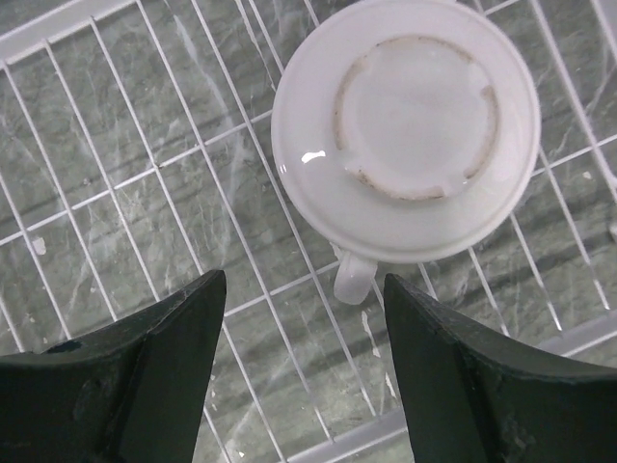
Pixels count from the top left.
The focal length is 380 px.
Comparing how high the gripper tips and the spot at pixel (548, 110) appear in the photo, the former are lower.
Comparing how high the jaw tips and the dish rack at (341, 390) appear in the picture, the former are higher.
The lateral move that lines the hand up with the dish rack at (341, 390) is 2.0 cm to the right.
